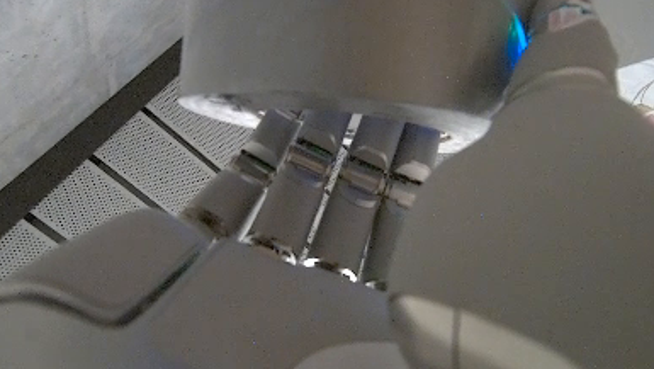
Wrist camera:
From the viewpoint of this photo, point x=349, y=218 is 0.11 m away.
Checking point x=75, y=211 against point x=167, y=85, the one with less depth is point x=75, y=211.
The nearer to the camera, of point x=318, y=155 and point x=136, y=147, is point x=318, y=155.
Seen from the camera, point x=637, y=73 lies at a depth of 0.51 m.
